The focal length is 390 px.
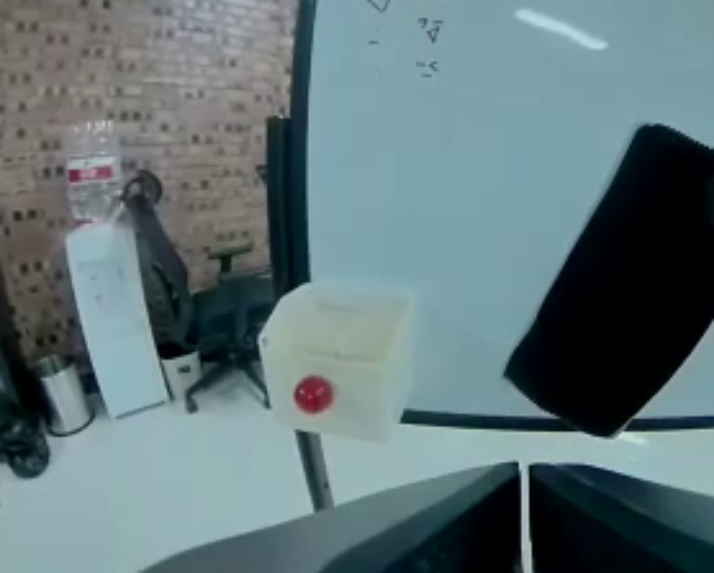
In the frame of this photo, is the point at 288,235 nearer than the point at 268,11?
Yes

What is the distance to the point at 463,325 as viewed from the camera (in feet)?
1.256

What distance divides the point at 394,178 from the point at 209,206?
2.172 metres

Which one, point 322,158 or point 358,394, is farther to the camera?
point 322,158

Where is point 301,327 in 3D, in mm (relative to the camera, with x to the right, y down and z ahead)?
(-51, 37, 378)

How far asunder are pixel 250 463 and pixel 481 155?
1669 mm

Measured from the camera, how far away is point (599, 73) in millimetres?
265

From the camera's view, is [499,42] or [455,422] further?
[455,422]

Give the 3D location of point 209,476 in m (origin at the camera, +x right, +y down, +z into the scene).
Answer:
(-0.635, 0.747, 1.596)

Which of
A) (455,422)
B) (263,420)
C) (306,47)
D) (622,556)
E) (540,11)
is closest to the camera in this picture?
(622,556)

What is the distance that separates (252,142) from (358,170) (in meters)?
2.212

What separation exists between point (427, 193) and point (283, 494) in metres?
1.482

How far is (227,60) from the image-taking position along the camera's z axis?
2.147 metres

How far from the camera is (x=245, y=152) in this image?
2.361 metres

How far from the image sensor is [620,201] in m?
0.093

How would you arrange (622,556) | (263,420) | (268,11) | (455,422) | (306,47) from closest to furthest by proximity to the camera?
(622,556)
(306,47)
(455,422)
(263,420)
(268,11)

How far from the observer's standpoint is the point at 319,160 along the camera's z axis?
39.1cm

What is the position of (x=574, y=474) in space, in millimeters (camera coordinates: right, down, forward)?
(52, 51, 85)

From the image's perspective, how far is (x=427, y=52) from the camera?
0.322 metres

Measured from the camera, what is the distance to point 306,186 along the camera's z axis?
40.3 cm

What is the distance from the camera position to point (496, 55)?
0.977ft

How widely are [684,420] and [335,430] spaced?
38.1cm

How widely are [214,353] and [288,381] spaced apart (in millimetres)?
1978
